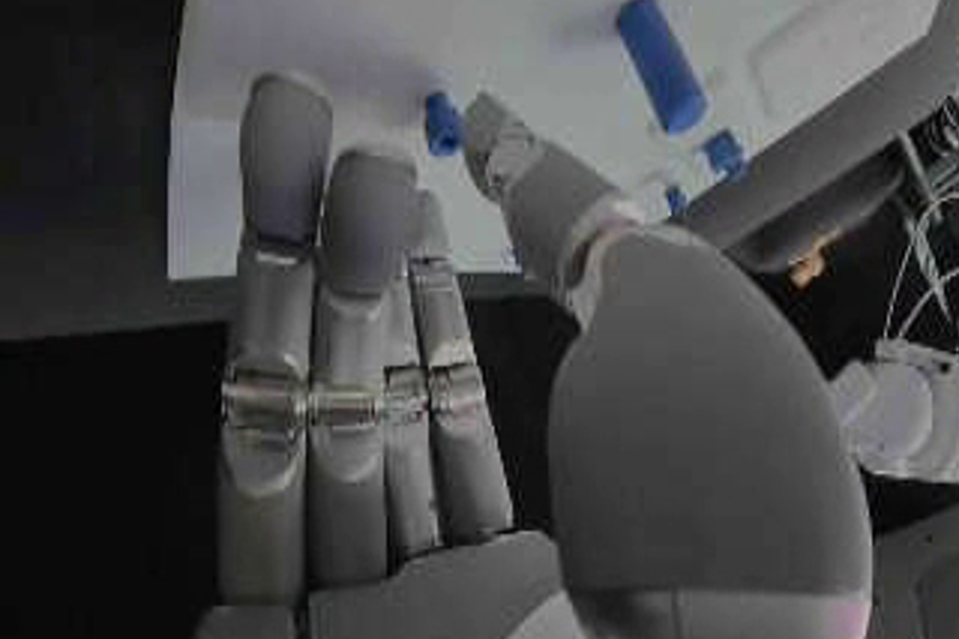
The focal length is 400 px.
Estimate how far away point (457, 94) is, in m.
0.135
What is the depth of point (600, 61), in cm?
14.6
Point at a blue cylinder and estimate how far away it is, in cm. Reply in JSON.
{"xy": [660, 64], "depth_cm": 11.3}
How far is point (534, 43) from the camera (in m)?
0.126
